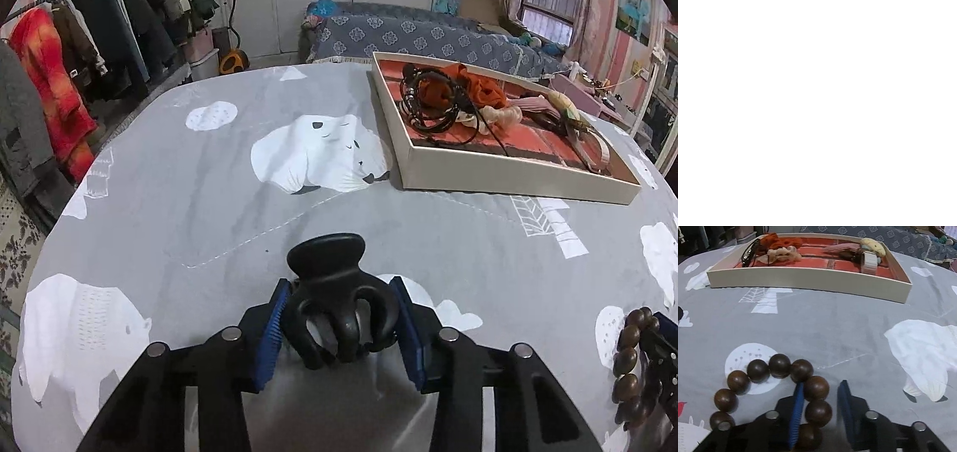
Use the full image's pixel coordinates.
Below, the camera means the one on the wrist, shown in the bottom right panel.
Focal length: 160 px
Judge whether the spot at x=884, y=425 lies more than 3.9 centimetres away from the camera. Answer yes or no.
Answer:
Yes.
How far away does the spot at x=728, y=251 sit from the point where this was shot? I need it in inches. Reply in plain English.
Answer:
In this image, the depth of the spot at x=728, y=251 is roughly 14.8 inches.
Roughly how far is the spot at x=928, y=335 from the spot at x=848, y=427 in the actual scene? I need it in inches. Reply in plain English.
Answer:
Measured in 3D, the distance from the spot at x=928, y=335 to the spot at x=848, y=427 is 6.4 inches.
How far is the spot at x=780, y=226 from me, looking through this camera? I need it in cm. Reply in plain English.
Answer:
The spot at x=780, y=226 appears at a camera distance of 274.2 centimetres.
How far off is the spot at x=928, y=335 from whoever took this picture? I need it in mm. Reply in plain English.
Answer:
Looking through the camera, the spot at x=928, y=335 is about 169 millimetres away.
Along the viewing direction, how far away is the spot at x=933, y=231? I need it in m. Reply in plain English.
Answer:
In camera coordinates, the spot at x=933, y=231 has a depth of 2.065 metres.
